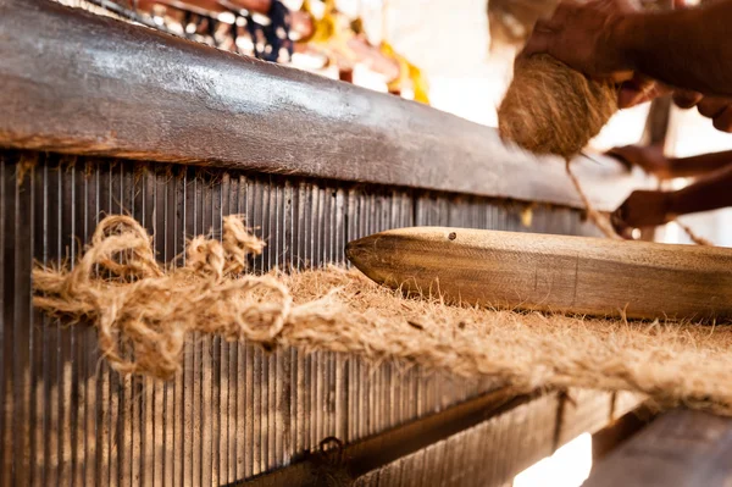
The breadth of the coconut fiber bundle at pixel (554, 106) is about eleven centimetres.
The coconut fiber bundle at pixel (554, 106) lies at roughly eighty-four centimetres from the camera.
